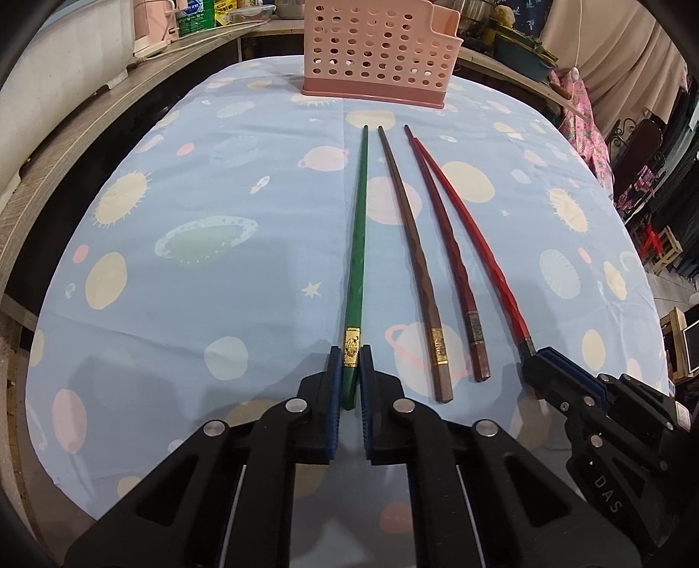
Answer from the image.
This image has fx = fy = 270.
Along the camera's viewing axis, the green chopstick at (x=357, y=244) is 16.1 cm out.
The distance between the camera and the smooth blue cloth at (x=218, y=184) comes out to 18.0 cm.
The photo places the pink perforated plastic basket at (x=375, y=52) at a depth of 21.7 cm.
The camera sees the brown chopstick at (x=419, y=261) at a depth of 15.8 cm.
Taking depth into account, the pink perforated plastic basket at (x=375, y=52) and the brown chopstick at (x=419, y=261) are 25.2 cm apart.
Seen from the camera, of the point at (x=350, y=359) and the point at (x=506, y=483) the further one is the point at (x=350, y=359).
